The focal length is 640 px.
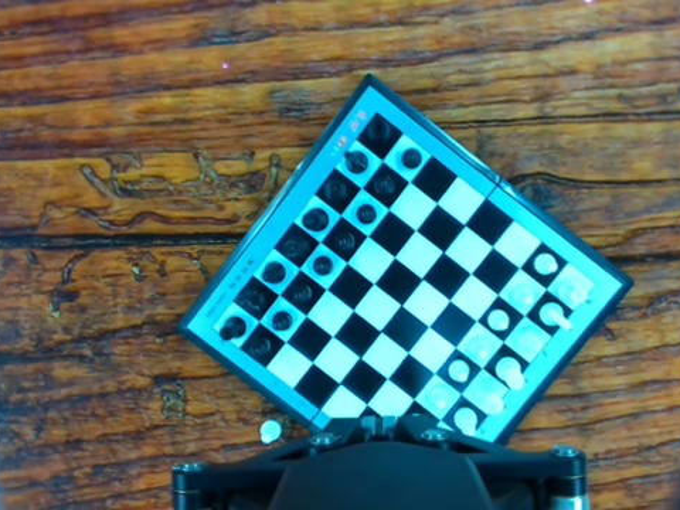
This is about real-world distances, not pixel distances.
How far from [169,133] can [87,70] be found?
0.068 m

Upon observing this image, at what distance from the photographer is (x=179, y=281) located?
450mm

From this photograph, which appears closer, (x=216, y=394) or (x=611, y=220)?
(x=611, y=220)

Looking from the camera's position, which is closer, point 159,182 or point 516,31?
point 516,31

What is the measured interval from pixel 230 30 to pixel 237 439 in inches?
11.00

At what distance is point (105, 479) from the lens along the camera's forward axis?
46.6cm

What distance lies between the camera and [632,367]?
0.426 metres

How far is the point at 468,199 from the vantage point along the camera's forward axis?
1.352ft

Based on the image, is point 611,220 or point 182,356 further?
point 182,356

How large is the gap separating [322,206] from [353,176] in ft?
0.092

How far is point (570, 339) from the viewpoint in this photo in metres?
0.413

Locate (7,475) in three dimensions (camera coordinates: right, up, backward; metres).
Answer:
(-0.236, -0.157, -0.473)

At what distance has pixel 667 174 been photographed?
1.359 feet

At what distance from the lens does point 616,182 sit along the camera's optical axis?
41.8 cm

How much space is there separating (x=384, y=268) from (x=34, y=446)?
0.920ft

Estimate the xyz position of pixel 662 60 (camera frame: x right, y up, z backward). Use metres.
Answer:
(0.211, 0.128, -0.409)

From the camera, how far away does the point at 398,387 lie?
0.426 metres

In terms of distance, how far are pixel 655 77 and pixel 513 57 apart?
0.094 m

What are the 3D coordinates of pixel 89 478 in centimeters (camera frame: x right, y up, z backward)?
(-17.7, -15.8, -46.7)

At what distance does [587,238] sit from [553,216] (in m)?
0.028

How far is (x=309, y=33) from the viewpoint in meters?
0.429
